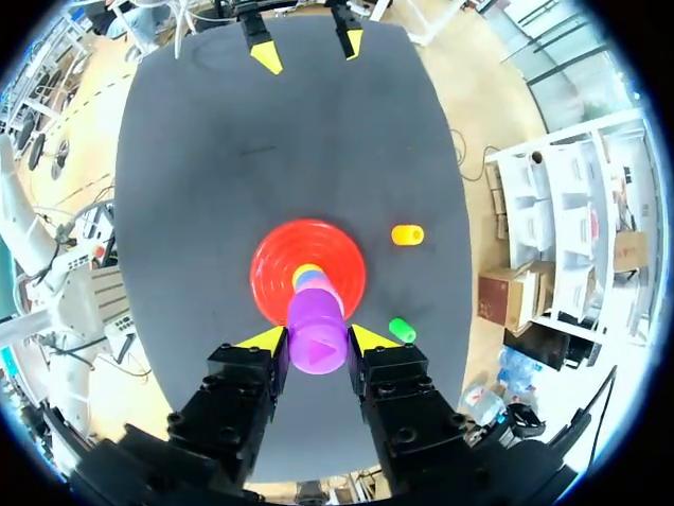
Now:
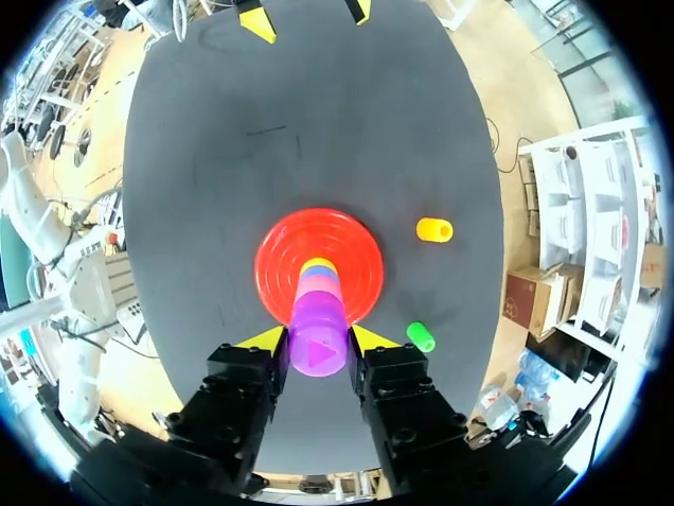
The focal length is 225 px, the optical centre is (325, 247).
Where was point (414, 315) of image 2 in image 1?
[394, 311]
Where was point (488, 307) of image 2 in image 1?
[461, 301]
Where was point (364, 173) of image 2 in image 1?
[345, 188]
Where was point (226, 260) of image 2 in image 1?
[220, 270]
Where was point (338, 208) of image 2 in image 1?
[324, 219]
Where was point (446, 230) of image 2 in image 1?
[418, 234]
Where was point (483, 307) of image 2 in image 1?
[457, 301]
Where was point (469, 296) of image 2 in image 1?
[443, 292]
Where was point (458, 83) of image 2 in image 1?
[428, 103]
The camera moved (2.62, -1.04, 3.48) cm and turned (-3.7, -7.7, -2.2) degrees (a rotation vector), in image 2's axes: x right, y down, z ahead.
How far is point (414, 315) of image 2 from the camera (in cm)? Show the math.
Same point in image 1: (394, 311)
Lens distortion: too large to triangulate
Estimated depth ≈ 31.4 cm
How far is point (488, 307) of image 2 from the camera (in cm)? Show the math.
Same point in image 1: (461, 301)
Lens distortion: too large to triangulate
Estimated depth ≈ 31.3 cm
